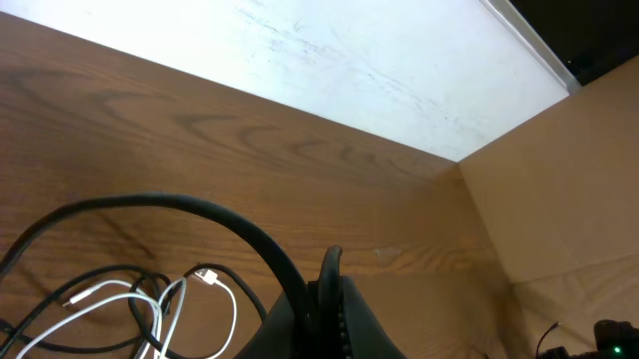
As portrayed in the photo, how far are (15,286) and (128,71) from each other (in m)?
0.306

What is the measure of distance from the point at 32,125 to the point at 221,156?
8.61 inches

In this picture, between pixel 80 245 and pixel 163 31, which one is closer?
pixel 80 245

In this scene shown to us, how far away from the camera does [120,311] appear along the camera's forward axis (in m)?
0.327

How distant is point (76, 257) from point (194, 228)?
12.5 cm

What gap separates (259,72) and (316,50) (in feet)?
0.345

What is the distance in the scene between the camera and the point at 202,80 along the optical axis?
542 mm

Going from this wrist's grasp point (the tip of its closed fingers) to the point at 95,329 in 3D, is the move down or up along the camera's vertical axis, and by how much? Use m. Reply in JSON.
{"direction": "down", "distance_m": 0.110}

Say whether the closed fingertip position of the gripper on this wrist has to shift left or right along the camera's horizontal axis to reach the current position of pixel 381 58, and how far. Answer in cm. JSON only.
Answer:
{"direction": "right", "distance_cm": 11.1}

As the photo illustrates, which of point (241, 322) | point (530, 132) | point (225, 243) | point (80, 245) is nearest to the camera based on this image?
point (80, 245)

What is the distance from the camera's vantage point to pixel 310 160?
620 mm

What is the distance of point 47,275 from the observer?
305 millimetres

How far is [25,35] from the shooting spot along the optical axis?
0.395 m

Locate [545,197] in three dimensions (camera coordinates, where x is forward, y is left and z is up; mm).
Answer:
(872, -606, -48)

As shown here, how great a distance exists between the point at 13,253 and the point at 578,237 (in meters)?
1.057

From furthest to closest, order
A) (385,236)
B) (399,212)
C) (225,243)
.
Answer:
(399,212) → (385,236) → (225,243)

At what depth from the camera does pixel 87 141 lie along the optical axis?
1.257 feet

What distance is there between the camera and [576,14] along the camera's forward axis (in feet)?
2.287

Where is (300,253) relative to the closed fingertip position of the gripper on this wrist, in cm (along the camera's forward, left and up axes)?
(40.8, 3.3, -8.1)

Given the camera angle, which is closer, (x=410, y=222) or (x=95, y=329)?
(x=95, y=329)

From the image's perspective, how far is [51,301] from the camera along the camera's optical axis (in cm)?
29.7

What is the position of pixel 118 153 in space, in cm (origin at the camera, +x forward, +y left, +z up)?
(39.9, 25.2, 3.4)

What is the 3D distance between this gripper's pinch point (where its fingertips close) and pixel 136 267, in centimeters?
33.3

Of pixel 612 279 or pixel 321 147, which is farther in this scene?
pixel 612 279

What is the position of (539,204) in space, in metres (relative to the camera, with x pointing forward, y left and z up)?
(0.880, -0.596, -0.068)

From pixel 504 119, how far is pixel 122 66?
903 mm

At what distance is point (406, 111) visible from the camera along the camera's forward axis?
0.762 meters
